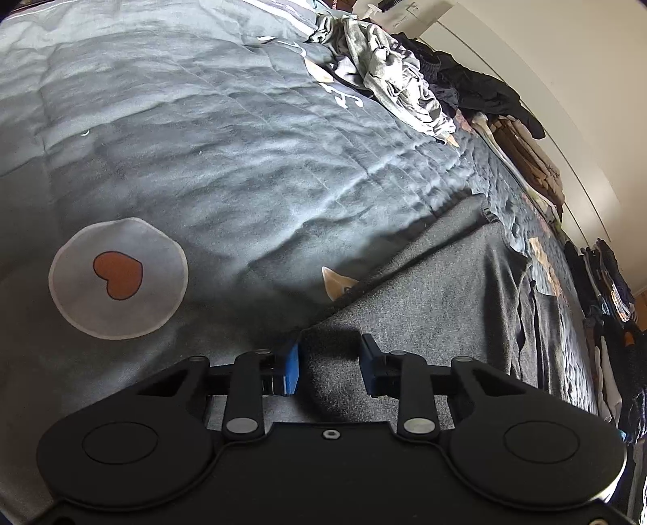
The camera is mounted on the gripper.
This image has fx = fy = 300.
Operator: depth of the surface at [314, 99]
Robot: Approx. 0.323 m
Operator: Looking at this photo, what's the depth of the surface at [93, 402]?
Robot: Approx. 0.084 m
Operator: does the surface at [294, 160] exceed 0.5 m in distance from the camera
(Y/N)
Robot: N
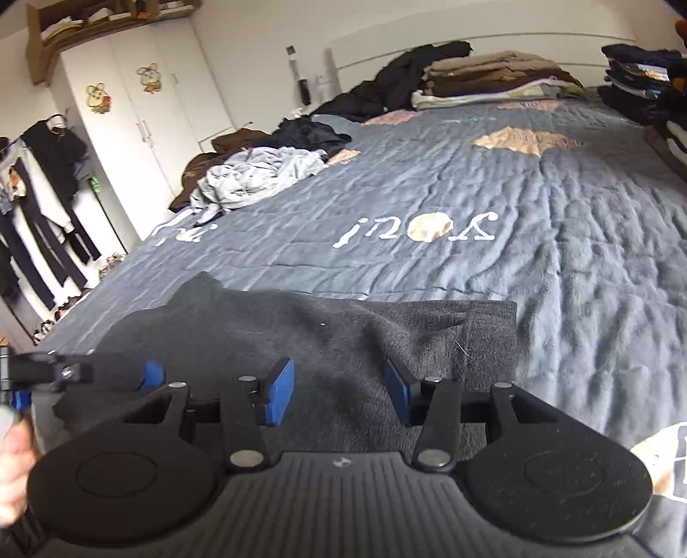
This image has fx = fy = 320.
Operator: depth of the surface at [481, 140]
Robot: Approx. 0.601 m
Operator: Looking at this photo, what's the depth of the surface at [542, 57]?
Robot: Approx. 0.972 m
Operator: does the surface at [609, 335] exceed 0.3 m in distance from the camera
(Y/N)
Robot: N
